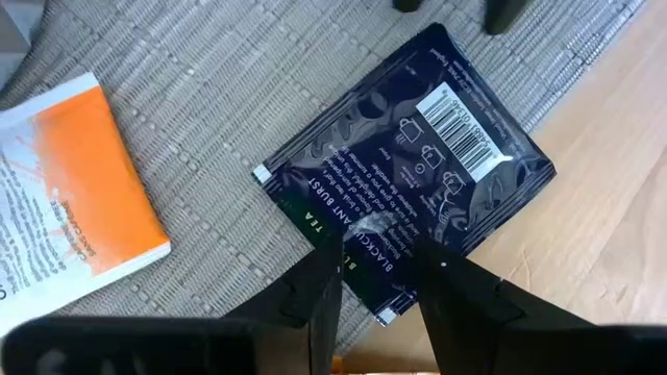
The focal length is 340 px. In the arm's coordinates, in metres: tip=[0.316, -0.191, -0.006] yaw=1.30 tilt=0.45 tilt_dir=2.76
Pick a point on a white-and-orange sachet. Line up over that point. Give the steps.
White-and-orange sachet: pixel (72, 198)
Where the gripper would land: (367, 249)
Gap right in the image ≈ -0.087 m
Gap up in the image ≈ 0.015 m
Image right, in the arm's axes = (cos(yaw), sin(yaw)) = (cos(1.30), sin(1.30)) = (0.267, 0.964)
Image up, in the arm's axes = (-sin(yaw), cos(yaw)) = (-0.964, 0.267)
Move = gap right × image right + gap up × image up = -0.087 × (0.267, 0.964) + 0.015 × (-0.964, 0.267) = (-0.038, -0.080) m
Target = tip + move = (0.316, -0.191) + (-0.038, -0.080) = (0.278, -0.271) m
Distance to move = √((-0.038)² + (-0.080)²) = 0.089 m
Lined up before moving (within 0.02 m)? 0.089 ≥ 0.02, so no
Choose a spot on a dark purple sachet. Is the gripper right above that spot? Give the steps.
Dark purple sachet: pixel (411, 213)
Where the gripper would land: (367, 249)
Gap right in the image ≈ 0.011 m
Gap up in the image ≈ 0.011 m
Image right, in the arm's axes = (cos(yaw), sin(yaw)) = (cos(1.30), sin(1.30)) = (0.267, 0.964)
Image up, in the arm's axes = (-sin(yaw), cos(yaw)) = (-0.964, 0.267)
Move = gap right × image right + gap up × image up = 0.011 × (0.267, 0.964) + 0.011 × (-0.964, 0.267) = (-0.008, 0.014) m
Target = tip + move = (0.316, -0.191) + (-0.008, 0.014) = (0.308, -0.177) m
Distance to move = √((-0.008)² + 0.014²) = 0.016 m
Lined up (within 0.02 m)? 0.016 < 0.02, so yes
